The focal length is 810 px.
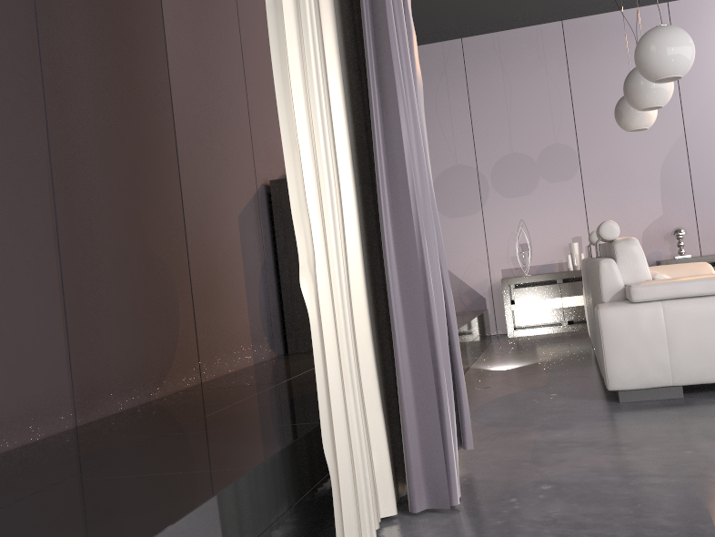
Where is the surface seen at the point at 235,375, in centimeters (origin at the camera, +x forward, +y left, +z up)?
(406, 61, -53)

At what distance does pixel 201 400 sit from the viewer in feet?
10.7

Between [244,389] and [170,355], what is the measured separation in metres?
0.42

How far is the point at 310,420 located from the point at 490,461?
0.81 meters

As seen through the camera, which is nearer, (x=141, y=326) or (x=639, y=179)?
(x=141, y=326)

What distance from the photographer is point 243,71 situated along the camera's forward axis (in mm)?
4871

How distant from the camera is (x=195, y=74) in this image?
166 inches

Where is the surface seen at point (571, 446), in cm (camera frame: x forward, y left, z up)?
(297, -79, -66)

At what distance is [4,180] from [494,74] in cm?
605

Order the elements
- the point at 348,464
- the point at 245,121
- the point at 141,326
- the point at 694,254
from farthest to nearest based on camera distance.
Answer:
1. the point at 694,254
2. the point at 245,121
3. the point at 141,326
4. the point at 348,464

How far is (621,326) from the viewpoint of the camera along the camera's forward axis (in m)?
3.64

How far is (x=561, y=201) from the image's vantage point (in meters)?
7.79

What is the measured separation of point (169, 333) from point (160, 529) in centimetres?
224

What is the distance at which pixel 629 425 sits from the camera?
10.5 feet

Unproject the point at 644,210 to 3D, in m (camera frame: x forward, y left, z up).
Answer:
(7.60, -2.75, 0.55)

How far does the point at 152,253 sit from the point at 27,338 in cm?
92

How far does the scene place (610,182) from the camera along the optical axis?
302 inches

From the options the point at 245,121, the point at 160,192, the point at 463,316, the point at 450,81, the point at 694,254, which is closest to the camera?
the point at 160,192

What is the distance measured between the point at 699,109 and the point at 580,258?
182 cm

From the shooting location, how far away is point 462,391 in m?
2.87

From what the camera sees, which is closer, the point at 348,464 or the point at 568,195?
the point at 348,464

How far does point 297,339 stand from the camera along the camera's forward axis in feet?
16.3
